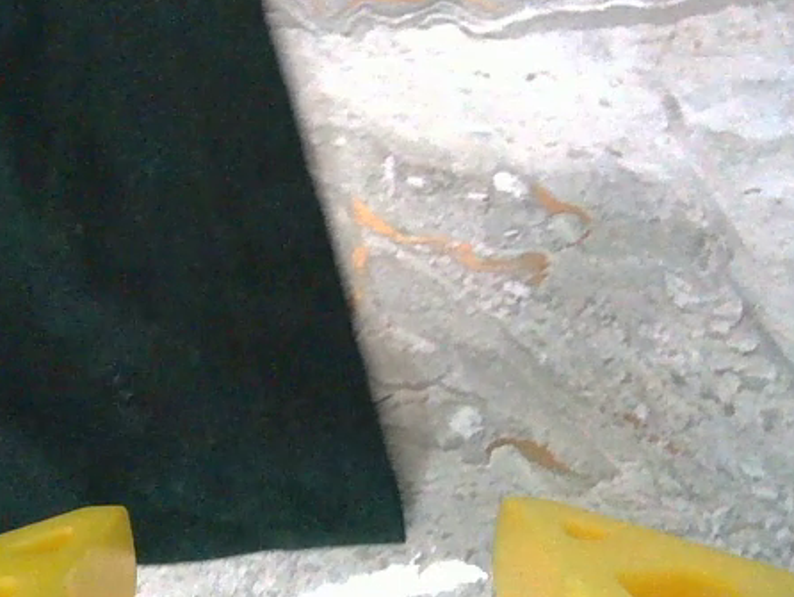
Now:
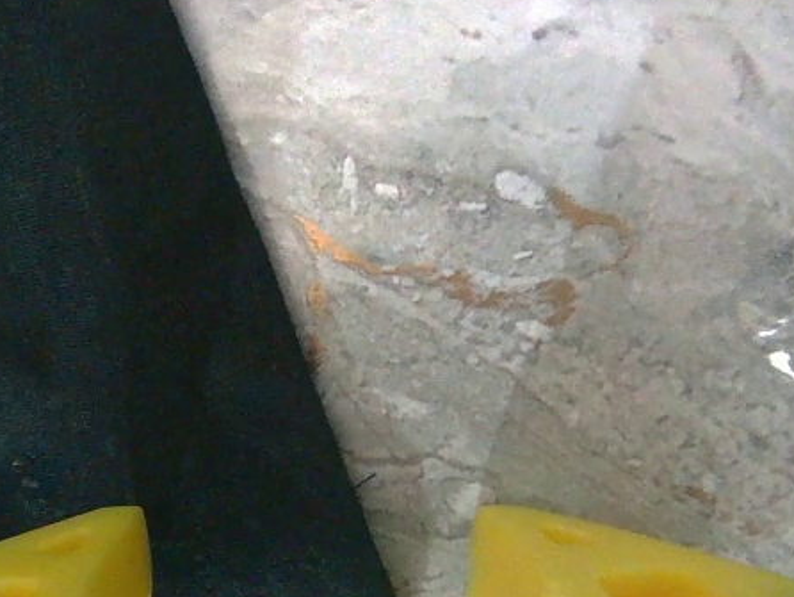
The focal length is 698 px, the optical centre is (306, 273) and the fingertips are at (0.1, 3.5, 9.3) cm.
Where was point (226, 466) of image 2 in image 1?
[279, 382]
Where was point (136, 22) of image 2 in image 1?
[247, 52]
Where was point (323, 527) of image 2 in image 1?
[349, 435]
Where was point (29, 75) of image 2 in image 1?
[167, 85]
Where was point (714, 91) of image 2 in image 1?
[650, 122]
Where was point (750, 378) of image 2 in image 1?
[673, 331]
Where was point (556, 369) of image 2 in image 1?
[532, 319]
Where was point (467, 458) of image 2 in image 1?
[462, 386]
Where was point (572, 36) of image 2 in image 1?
[552, 79]
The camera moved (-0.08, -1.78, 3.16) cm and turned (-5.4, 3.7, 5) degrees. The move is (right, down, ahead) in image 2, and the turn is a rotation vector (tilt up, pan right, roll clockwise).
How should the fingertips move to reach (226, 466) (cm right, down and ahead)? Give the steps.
Same point in image 1: (279, 382)
Lens distortion: small
Without the rotation = (279, 382) rotated by (5.4, -3.7, -5) degrees = (241, 320)
Disparity in y = 320 - 466 = -146 px
Pixels from centre = 320 - 273 = 47 px
Depth = (focal length · move down - pixels from centre · move ahead) / disparity = (698 · (-1.78) - 47 · 3.16) / (-146) = (-1242.44 - 148.52) / (-146) = -1390.96 / (-146) = 9.5 cm
Right of the camera = (x - centre x) · depth / focal length = (226 - 306) · 9.5 / 698 = -1.1 cm
Down from the camera = (y - centre y) · depth / focal length = (466 - 273) · 9.5 / 698 = 2.6 cm
Offset = (right, down, depth) - fingertips = (-1.1, 2.6, 9.5) - (0.1, 3.5, 9.3) = (-1.2, -0.9, 0.2) cm
Between the fingers? maybe
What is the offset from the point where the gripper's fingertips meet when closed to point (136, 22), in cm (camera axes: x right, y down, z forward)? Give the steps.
Same point in image 1: (247, 52)
Lens distortion: small
Without the rotation = (247, 52) rotated by (5.4, -3.7, -5) degrees = (176, -17)
Disparity in x = 176 - 136 = 40 px
Pixels from centre = 176 - 306 = -130 px
Depth = (focal length · move right - pixels from centre · move ahead) / disparity = (698 · (-0.08) - (-130) · 3.16) / 40 = (-55.84 - (-410.8)) / 40 = 354.96 / 40 = 8.9 cm
Right of the camera = (x - centre x) · depth / focal length = (136 - 306) · 8.9 / 698 = -2.2 cm
Down from the camera = (y - centre y) · depth / focal length = (22 - 273) · 8.9 / 698 = -3.2 cm
Offset = (right, down, depth) - fingertips = (-2.2, -3.2, 8.9) - (0.1, 3.5, 9.3) = (-2.3, -6.7, -0.4) cm
Between the fingers? no
